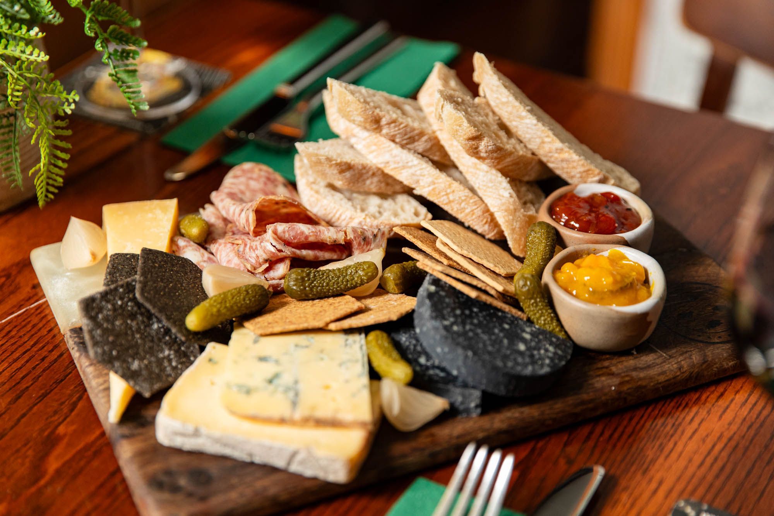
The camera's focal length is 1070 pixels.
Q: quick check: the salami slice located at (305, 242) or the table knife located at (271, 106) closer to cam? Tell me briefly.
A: Going with the salami slice.
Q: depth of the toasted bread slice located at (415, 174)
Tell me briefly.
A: About 0.510 meters.
